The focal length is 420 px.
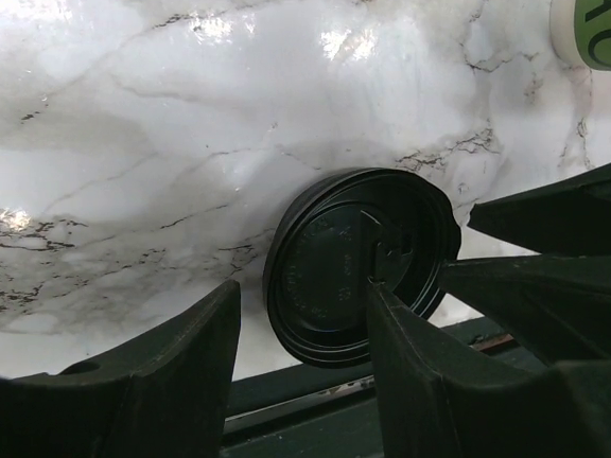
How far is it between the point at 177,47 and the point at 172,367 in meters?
0.11

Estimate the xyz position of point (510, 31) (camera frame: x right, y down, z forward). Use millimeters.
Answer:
(104, -101, 207)

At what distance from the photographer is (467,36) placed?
7.68 inches

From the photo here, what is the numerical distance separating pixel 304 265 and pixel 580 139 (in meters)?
0.21

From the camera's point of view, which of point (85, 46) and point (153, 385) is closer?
point (153, 385)

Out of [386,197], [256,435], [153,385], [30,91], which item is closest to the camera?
[153,385]

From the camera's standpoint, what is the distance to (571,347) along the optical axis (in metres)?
0.14

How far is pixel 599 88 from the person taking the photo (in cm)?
25.7

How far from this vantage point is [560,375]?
0.03m

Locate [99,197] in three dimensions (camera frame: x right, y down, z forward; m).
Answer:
(-0.069, -0.010, 0.141)

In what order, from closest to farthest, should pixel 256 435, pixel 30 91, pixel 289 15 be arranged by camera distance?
pixel 30 91 < pixel 289 15 < pixel 256 435

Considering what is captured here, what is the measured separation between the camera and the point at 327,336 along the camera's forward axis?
189mm

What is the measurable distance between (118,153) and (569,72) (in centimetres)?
24.8

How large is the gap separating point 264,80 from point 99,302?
10.1 cm

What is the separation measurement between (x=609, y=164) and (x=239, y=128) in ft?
0.45

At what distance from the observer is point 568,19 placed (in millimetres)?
209

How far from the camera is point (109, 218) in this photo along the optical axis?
0.473 ft

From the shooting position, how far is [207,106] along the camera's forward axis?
0.15 meters

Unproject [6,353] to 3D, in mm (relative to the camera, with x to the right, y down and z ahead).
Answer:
(-100, 42, 141)

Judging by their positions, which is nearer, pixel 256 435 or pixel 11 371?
pixel 11 371

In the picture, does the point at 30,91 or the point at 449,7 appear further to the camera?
the point at 449,7

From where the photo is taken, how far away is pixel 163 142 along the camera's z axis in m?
0.14

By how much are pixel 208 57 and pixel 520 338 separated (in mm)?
155
